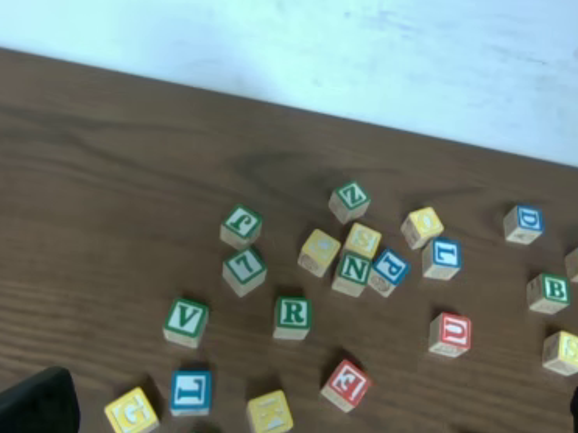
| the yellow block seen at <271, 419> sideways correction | left: 0.040 m |
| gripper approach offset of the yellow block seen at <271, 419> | 0.222 m |
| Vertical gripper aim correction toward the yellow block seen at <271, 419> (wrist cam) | down |
